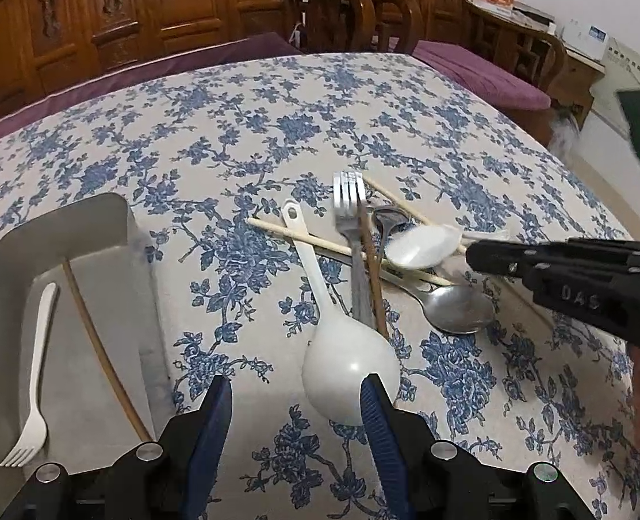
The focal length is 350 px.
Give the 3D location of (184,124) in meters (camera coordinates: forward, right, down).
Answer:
(0.391, -0.162, -0.170)

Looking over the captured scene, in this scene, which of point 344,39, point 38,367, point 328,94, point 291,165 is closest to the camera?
point 38,367

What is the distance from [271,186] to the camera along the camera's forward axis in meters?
0.313

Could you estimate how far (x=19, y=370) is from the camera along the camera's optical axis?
17.4 cm

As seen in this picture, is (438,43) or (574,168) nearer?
(438,43)

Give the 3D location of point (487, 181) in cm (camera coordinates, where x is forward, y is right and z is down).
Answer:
(35.4, 18.5, -9.0)

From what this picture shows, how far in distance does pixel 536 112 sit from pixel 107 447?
4.360 feet

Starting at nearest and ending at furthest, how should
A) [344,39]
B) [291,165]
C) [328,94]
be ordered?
[291,165]
[328,94]
[344,39]

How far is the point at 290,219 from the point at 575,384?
0.858ft

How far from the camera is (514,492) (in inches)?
2.43

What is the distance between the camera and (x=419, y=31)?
2.281ft

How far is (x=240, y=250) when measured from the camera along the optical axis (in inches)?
10.29

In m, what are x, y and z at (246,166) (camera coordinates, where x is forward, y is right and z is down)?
(0.333, -0.070, -0.093)

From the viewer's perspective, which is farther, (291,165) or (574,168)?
(574,168)

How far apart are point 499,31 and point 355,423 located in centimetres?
153.8

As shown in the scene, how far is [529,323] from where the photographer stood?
0.775 feet

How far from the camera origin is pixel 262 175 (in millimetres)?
324

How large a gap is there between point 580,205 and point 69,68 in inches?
53.60

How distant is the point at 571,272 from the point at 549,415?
12.7 cm

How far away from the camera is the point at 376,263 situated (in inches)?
9.83

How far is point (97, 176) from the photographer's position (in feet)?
1.058

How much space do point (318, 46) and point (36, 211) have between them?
33.42 inches

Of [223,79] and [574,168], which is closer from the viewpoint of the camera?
[223,79]
